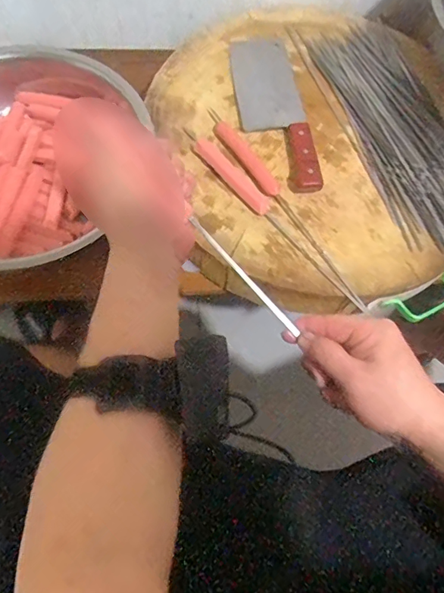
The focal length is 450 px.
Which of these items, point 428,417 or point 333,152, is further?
point 333,152

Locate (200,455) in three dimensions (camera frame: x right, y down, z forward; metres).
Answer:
(-0.019, 0.140, 0.410)

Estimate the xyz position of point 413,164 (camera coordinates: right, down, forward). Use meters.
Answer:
(0.238, -0.165, 0.560)

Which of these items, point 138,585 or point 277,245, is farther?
point 277,245

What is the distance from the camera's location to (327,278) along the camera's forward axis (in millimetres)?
506

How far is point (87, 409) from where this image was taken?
0.30 m

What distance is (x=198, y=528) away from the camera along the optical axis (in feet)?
1.26

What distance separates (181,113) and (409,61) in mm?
331

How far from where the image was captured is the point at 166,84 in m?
0.59

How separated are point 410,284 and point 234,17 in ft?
1.50

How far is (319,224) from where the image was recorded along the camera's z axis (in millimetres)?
534

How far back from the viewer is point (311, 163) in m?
0.54

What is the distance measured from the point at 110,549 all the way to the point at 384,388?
0.690 ft

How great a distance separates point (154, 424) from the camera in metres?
0.31

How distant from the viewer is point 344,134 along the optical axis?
577 millimetres

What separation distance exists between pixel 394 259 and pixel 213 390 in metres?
0.30

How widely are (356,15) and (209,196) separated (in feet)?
1.25

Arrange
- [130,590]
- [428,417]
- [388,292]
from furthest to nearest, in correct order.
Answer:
[388,292] > [428,417] > [130,590]

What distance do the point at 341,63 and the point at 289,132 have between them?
0.15 meters

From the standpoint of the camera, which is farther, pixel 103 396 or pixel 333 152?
pixel 333 152

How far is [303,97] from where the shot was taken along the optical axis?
59.1 centimetres

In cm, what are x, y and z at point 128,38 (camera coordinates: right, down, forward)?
(-14.6, -40.2, 67.9)

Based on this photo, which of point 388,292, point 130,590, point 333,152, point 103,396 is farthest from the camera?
point 333,152
